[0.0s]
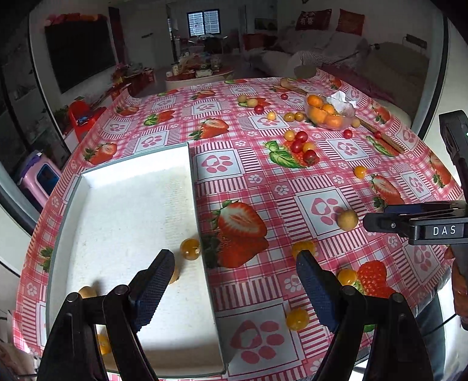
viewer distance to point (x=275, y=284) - 16 cm
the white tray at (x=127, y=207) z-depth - 24 cm
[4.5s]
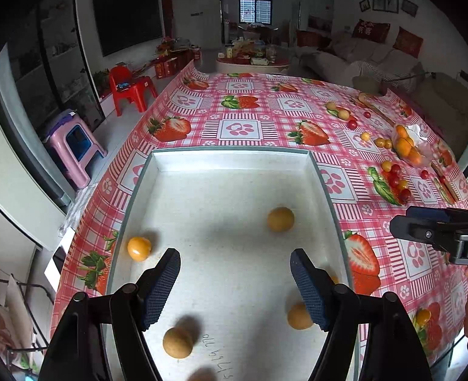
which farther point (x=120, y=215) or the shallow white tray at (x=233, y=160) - the shallow white tray at (x=233, y=160)
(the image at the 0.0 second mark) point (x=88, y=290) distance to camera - 13 cm
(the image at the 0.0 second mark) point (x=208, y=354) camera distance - 12 cm
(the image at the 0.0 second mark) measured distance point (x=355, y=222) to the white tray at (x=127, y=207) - 30 cm
